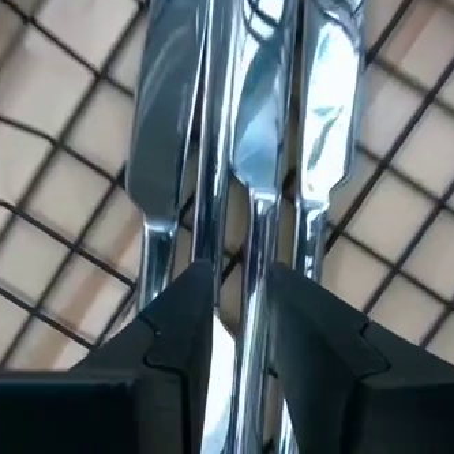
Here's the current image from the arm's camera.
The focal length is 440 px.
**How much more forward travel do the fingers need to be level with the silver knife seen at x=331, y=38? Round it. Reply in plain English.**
The approach-axis offset between the TCP and the silver knife seen at x=331, y=38 is 2 in.

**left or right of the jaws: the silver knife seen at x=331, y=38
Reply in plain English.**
To grasp the silver knife seen at x=331, y=38, the jaws have to slide right.

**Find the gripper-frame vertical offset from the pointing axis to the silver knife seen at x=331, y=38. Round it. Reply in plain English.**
In the wrist camera image, the vertical offset of the silver knife seen at x=331, y=38 from the gripper's pointing line is 2 in up.

